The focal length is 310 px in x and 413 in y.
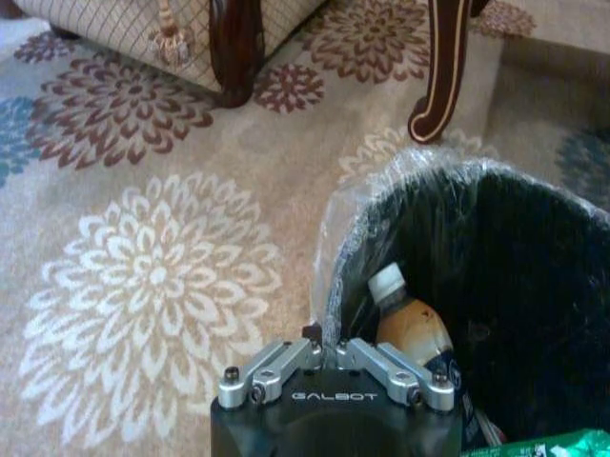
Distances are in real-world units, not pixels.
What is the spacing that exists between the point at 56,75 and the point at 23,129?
222 mm

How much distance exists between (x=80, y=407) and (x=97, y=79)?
82.4 centimetres

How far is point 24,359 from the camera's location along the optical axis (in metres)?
0.493

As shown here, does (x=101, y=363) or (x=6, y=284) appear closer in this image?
(x=101, y=363)

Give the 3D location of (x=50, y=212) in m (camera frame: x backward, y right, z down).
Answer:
(-0.670, -0.566, -0.032)

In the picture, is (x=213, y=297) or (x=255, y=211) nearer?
(x=213, y=297)

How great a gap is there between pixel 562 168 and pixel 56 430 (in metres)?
1.049

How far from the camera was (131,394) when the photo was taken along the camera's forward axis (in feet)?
1.522

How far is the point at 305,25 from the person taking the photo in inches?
44.55

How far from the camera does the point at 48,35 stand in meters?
1.122

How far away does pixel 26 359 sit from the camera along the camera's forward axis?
0.493 meters

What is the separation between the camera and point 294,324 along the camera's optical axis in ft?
1.758

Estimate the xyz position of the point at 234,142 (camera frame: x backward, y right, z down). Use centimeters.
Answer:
(-79.7, -19.3, -17.4)

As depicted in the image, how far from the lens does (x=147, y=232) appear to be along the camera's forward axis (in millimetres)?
638

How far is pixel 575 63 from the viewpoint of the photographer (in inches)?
37.16

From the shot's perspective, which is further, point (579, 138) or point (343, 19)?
point (343, 19)

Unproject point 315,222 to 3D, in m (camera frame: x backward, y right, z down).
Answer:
(-0.658, 0.013, -0.016)

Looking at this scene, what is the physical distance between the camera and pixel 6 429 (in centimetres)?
43.7

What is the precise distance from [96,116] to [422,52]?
100.2 centimetres

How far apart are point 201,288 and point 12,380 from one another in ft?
0.957

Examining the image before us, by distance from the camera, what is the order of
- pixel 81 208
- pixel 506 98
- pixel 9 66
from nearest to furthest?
pixel 81 208, pixel 506 98, pixel 9 66

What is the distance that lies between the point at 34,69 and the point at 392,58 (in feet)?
3.828

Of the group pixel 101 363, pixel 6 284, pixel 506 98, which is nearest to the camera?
pixel 101 363
